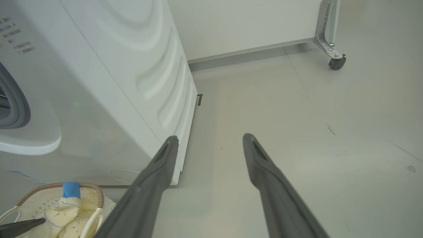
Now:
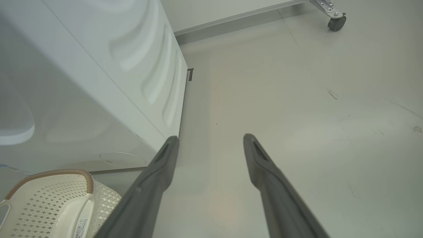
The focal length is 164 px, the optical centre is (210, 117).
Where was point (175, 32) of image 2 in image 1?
[189, 61]
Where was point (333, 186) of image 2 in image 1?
[330, 220]
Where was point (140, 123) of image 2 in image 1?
[154, 146]
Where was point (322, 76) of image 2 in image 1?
[322, 112]
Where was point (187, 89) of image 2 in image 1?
[195, 113]
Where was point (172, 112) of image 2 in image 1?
[180, 135]
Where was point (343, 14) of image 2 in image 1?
[343, 55]
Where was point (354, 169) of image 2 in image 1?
[350, 204]
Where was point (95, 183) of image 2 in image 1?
[105, 198]
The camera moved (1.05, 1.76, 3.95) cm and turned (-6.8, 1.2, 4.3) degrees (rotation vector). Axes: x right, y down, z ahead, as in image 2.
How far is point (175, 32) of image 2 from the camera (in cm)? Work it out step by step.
Match in image 1: (189, 61)
Lens distortion: small
Corrected for the turn = (189, 61) rotated by (6.8, -1.2, -4.3) degrees = (179, 40)
Disparity in y = 40 - 32 = 8 px, too small to triangulate
Estimated depth ≈ 79.6 cm
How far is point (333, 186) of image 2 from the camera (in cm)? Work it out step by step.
Match in image 1: (330, 220)
Lens distortion: small
Corrected for the turn = (330, 220) rotated by (6.8, -1.2, -4.3) degrees = (324, 185)
Disparity in x = 324 - 333 = -9 px, too small to triangulate
Estimated depth ≈ 33.6 cm
